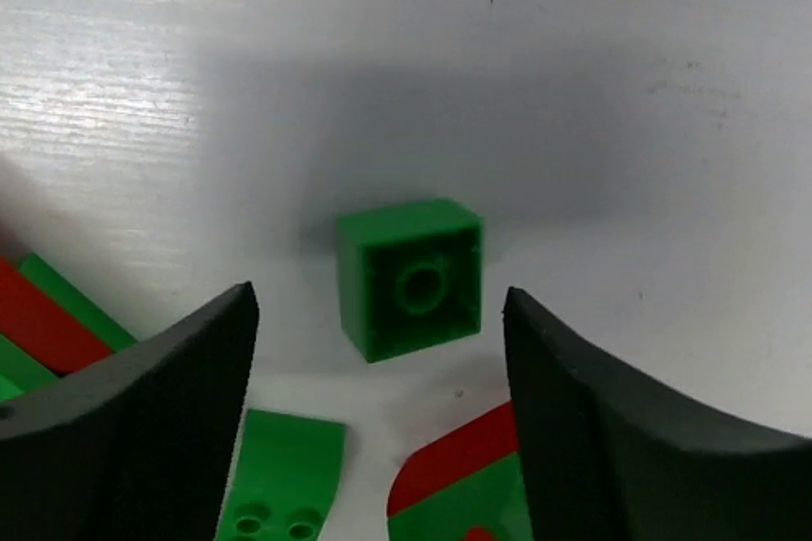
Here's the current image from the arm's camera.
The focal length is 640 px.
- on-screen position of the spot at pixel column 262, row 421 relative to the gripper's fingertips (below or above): below
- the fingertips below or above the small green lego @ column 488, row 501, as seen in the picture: above
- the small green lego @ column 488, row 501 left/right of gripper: right
